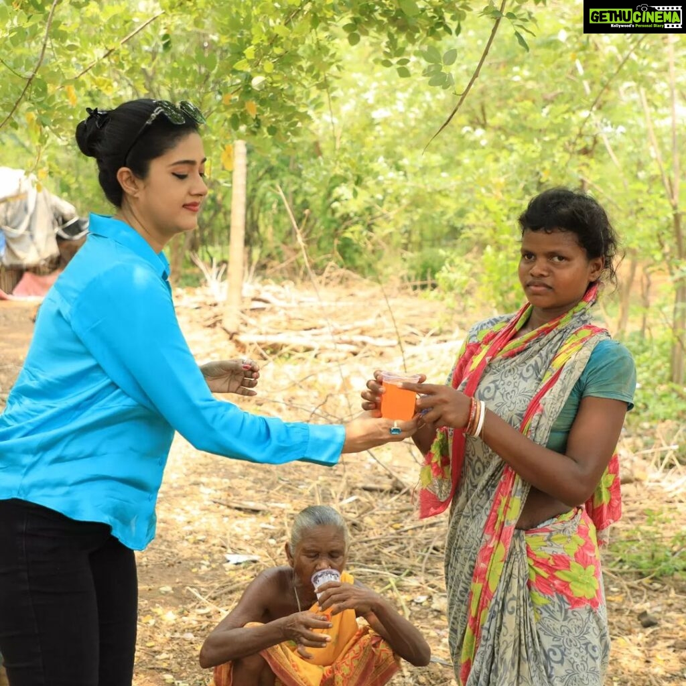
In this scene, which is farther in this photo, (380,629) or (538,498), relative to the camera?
(380,629)

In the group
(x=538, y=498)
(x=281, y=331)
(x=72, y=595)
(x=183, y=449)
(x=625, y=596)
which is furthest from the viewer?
(x=281, y=331)

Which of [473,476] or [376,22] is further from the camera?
[376,22]

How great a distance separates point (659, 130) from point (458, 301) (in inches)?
105

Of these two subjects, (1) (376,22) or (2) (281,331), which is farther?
(2) (281,331)

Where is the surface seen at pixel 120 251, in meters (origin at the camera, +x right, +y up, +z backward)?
(-0.51, 0.21, -2.02)

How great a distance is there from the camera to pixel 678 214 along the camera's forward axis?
670 cm

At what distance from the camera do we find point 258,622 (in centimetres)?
298

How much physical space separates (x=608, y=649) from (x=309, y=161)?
1081 cm

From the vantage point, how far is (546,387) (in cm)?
227

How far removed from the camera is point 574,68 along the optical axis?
797 centimetres

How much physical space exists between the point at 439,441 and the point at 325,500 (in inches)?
126

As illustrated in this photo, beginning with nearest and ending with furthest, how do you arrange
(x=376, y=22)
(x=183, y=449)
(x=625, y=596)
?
(x=376, y=22) < (x=625, y=596) < (x=183, y=449)

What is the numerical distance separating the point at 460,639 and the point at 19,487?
1.29 m

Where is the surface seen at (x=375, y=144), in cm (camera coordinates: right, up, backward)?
(39, 238, -1062)

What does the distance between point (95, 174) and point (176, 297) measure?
2.81 m

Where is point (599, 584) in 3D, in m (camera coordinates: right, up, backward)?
(0.69, -0.65, -2.38)

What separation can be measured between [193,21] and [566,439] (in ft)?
9.34

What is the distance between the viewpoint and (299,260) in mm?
12156

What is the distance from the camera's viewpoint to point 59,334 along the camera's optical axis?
198cm

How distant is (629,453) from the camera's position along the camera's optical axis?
20.5 ft

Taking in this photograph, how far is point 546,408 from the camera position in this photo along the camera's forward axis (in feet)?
7.33

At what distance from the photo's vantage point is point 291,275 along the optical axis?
41.1 feet
